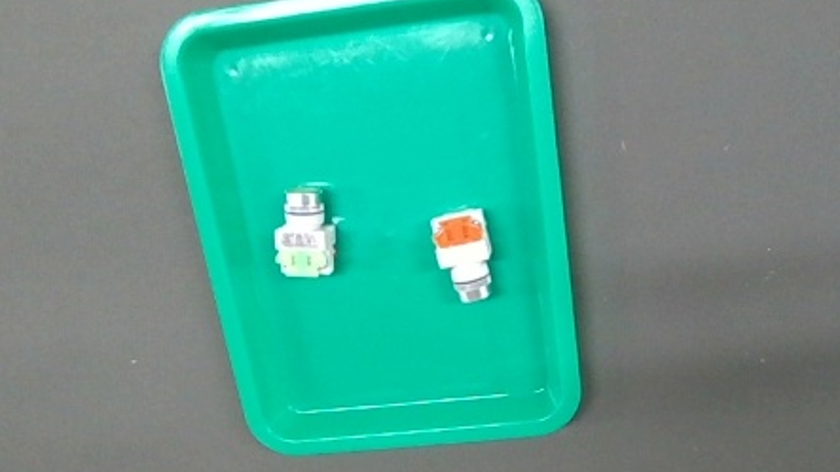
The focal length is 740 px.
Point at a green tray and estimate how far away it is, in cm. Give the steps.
Position in the image: (401, 99)
Edge pixels: (204, 241), (561, 196)
Span in pixels = √((561 − 204)² + (241 − 196)²) = 360 px
Actual span ≈ 26.3 cm
Depth = focal length × actual span ÷ span in pixels = 740 × 26.3 ÷ 360 = 54.1 cm
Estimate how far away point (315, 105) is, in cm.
52.9
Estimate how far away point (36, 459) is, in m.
0.636
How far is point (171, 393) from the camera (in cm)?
60.7
